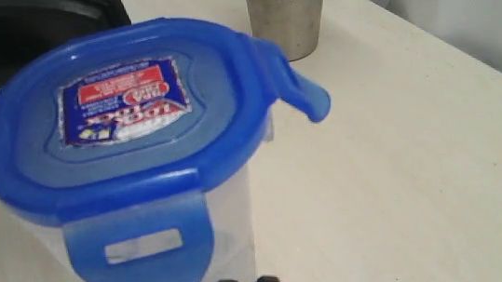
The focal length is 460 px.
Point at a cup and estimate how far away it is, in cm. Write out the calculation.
Pixel: (285, 23)
Edges: (251, 30), (319, 30)
Apparent size = 319 - 251 = 68 px
Real size: about 6.5 cm
Distance = focal length * real size / apparent size = 460 * 6.5 / 68 = 44.0 cm
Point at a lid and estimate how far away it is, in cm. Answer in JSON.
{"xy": [118, 111], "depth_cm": 13.4}
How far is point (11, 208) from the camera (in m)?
0.12
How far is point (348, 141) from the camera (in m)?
0.37
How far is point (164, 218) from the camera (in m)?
0.12
